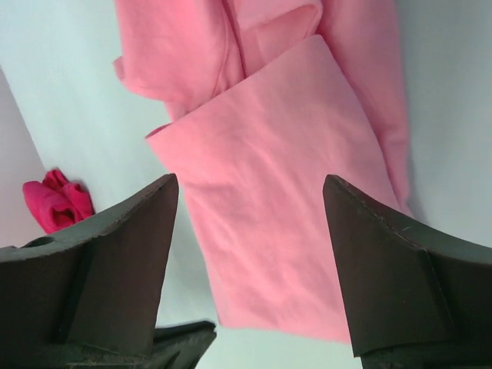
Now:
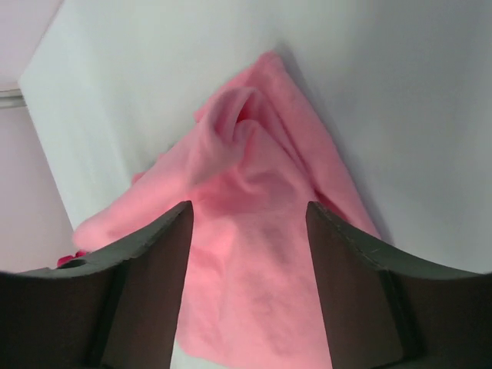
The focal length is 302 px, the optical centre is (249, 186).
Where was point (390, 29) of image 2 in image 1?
out of view
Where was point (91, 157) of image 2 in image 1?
[60, 72]
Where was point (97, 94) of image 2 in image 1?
out of view
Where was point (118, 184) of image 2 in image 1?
[88, 87]
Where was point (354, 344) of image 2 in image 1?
on the gripper
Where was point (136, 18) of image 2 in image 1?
out of view
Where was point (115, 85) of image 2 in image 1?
out of view
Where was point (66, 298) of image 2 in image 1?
on the gripper
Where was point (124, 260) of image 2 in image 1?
on the gripper
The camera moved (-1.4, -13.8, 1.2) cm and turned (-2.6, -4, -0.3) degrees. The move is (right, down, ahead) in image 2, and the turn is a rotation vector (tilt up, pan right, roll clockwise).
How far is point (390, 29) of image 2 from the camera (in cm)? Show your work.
Same point in image 1: out of view, so can't triangulate
Depth ≈ 12.6 cm
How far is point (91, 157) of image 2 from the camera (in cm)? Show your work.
Same point in image 1: (60, 72)
Lens distortion: small
With the camera's turn undone = (60, 72) rotated by (2.6, 4, 0.3) degrees = (86, 60)
Parallax in y = 60 - 157 = -97 px
Pixels from centre = 60 - 186 = -126 px
Depth = (focal length * move down - pixels from centre * move ahead) / parallax = (302 * (-13.8) - (-126) * 1.2) / (-97) = (-4167.6 - (-151.2)) / (-97) = -4016.4 / (-97) = 41.4 cm
